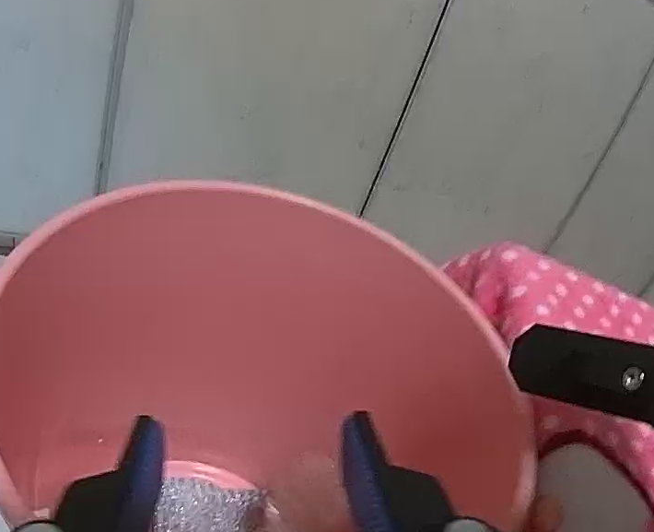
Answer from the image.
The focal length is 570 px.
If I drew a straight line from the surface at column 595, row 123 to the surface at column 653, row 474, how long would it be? About 76.3 centimeters
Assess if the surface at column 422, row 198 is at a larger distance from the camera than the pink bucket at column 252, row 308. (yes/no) Yes
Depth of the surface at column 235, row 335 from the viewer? About 32.6 centimeters
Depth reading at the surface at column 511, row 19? About 71.4 centimeters
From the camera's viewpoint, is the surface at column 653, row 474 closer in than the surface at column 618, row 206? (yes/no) Yes
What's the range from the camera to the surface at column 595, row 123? About 85.6 centimeters
